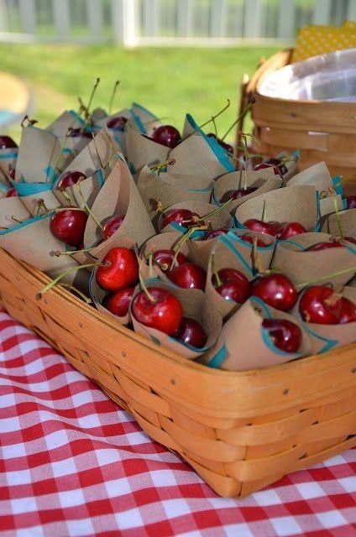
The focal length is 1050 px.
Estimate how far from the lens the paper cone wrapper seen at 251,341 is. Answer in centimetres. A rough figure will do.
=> 52 centimetres
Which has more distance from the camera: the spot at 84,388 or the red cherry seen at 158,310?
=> The spot at 84,388
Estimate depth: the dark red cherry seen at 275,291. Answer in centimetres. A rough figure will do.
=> 56 centimetres
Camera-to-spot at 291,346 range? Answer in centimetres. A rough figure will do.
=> 54 centimetres
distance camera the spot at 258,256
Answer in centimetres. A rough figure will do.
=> 58 centimetres
